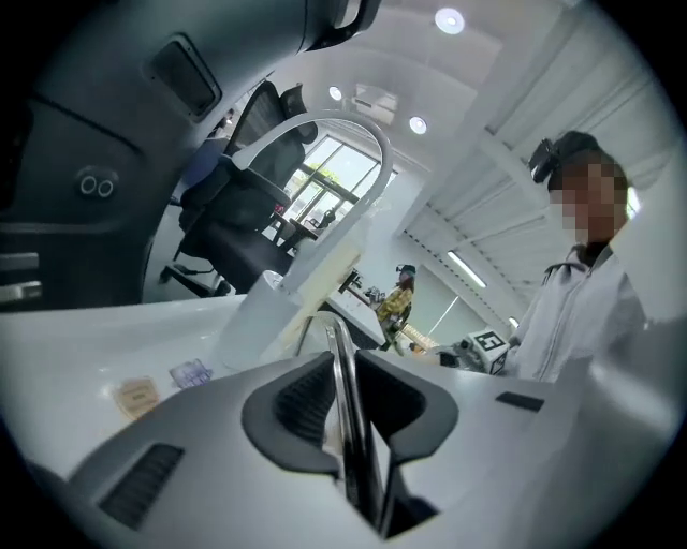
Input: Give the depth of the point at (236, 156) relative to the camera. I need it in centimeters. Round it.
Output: 19 cm
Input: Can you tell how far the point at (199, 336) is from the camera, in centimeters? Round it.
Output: 14 cm
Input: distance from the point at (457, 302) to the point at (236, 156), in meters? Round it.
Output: 4.97 m
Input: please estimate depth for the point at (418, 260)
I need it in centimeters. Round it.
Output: 447 cm
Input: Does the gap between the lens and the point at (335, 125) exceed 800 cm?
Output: no
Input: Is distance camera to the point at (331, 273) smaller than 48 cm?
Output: yes
